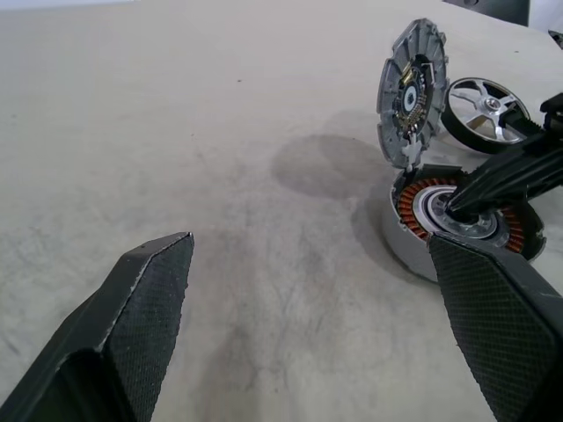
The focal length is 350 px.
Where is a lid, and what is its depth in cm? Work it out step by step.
Location: (413, 83)
Edges: (396, 166), (427, 19)
Size in the image = √((427 − 396)² + (166 − 19)²) = 150 px
True size ≈ 8.8 cm
Distance from the camera = focal length × true size ÷ size in the image = 350 × 8.8 ÷ 150 = 20.5 cm
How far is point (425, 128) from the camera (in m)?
0.236
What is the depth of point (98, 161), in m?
0.263
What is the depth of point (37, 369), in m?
0.054
